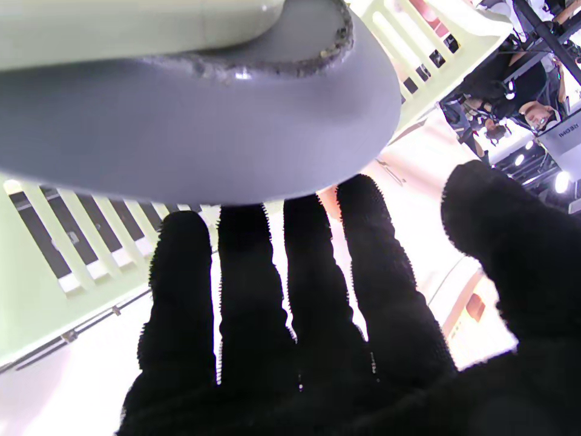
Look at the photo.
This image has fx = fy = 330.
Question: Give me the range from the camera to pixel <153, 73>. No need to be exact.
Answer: 8 cm.

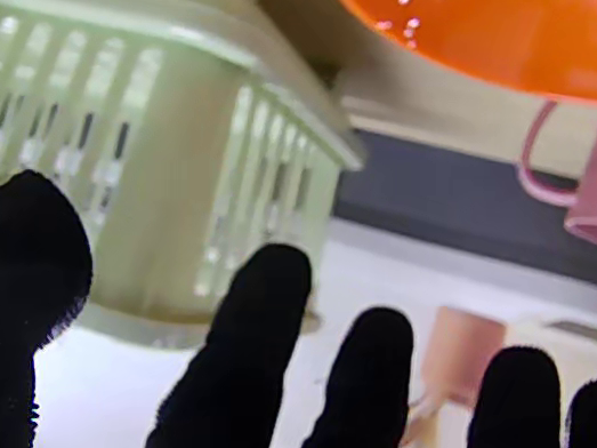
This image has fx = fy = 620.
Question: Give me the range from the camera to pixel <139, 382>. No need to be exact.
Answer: 73 cm.

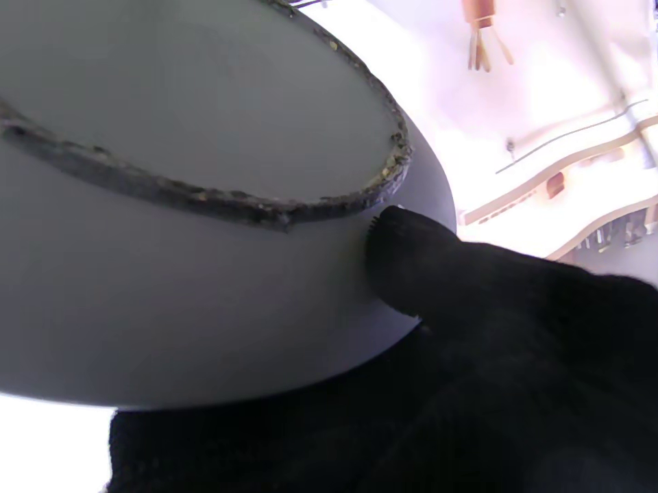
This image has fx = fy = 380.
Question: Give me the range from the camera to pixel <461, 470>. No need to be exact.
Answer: 6 cm.

